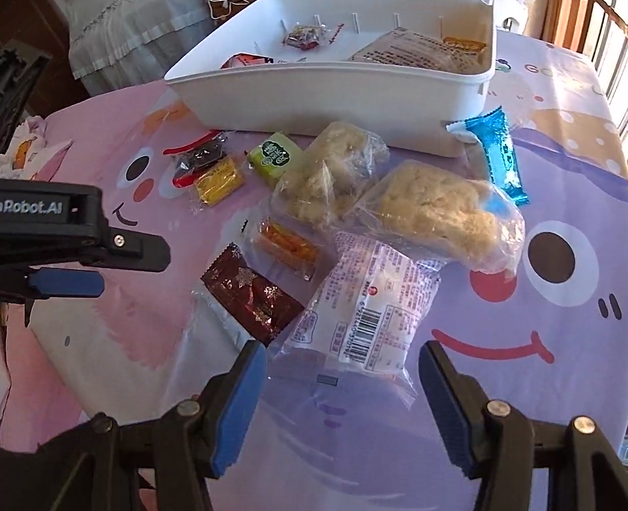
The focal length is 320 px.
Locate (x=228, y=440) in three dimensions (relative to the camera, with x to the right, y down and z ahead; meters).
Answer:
(-0.024, 0.049, 0.071)

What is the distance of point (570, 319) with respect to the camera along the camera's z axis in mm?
152

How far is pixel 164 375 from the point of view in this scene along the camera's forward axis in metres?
0.217

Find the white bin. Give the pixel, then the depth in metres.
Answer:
(321,103), 0.229 metres

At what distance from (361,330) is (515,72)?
34.4cm

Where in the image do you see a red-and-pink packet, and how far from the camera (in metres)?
[246, 60], 0.277 metres

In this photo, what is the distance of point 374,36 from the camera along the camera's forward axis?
34.9cm

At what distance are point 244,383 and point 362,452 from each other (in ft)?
0.370

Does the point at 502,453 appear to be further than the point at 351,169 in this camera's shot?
No

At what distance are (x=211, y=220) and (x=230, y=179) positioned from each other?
4.1cm

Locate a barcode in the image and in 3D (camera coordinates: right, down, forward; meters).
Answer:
(364, 335), at (0.026, 0.041, 0.156)

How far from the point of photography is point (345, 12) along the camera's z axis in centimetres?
33.9

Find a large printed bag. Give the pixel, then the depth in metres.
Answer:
(418, 49), 0.223 metres

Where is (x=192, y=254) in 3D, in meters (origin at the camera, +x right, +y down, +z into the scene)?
(-0.106, -0.002, 0.260)

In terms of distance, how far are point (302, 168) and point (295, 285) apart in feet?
0.282

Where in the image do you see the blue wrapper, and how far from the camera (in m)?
[498,154], 0.179 m

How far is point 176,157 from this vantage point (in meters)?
0.336

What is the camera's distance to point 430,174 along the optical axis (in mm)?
193

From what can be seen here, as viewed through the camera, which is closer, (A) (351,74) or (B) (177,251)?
(A) (351,74)

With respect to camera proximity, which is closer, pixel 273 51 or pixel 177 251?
pixel 177 251

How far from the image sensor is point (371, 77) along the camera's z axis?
0.602 feet

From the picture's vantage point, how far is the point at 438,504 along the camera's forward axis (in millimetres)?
130

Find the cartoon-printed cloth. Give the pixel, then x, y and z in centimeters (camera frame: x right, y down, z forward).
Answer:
[547, 270], at (15.8, 0.9, 17.1)
